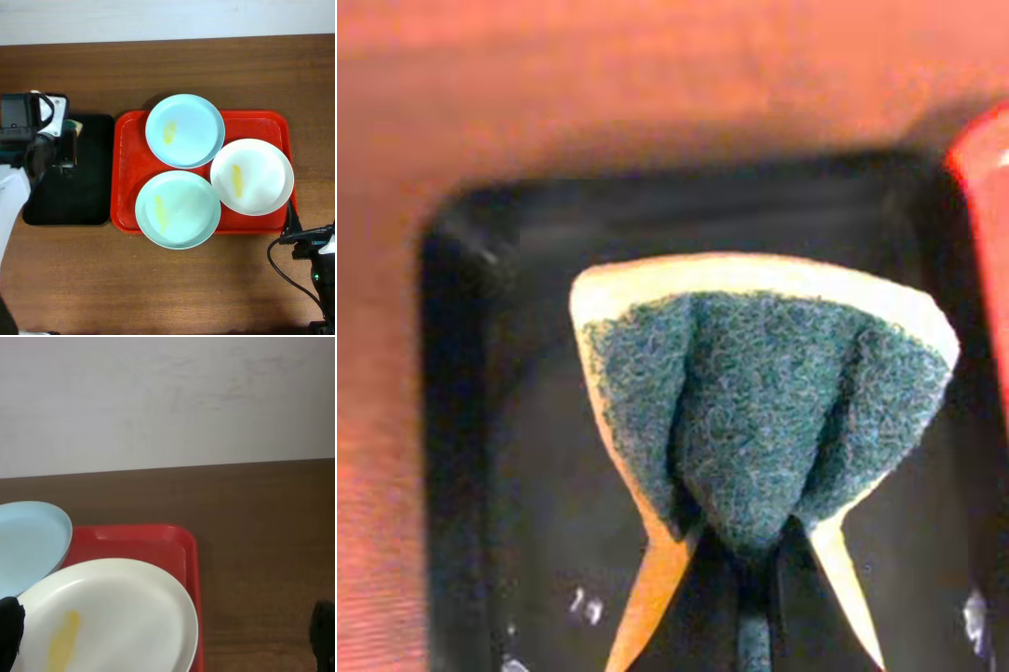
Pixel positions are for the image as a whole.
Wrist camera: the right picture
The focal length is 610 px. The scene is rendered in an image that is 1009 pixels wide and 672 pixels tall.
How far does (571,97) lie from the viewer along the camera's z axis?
0.268m

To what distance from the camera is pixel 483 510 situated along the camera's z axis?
0.228 metres

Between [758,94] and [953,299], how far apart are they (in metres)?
0.123

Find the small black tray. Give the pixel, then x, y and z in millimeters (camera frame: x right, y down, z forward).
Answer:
(498, 374), at (-65, 15, 243)

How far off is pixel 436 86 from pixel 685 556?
0.849 ft

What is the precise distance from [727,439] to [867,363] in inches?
0.81

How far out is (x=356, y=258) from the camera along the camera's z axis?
264 mm

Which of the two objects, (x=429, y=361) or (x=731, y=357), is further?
(x=429, y=361)

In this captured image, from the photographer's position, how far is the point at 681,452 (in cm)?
8.2

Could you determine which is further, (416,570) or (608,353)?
(416,570)

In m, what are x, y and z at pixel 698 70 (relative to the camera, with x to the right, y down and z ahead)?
(0.012, -0.116, 0.265)

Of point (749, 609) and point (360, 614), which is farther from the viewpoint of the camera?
point (360, 614)

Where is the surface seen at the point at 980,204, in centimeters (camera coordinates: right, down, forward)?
(12.7, -5.5, 23.6)

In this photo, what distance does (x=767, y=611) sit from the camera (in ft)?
0.273

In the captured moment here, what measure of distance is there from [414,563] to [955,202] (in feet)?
0.776

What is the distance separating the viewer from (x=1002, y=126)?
0.753ft

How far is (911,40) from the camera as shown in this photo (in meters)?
0.257

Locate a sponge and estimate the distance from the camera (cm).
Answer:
[760,403], 7.7 cm

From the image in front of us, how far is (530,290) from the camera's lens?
247 mm
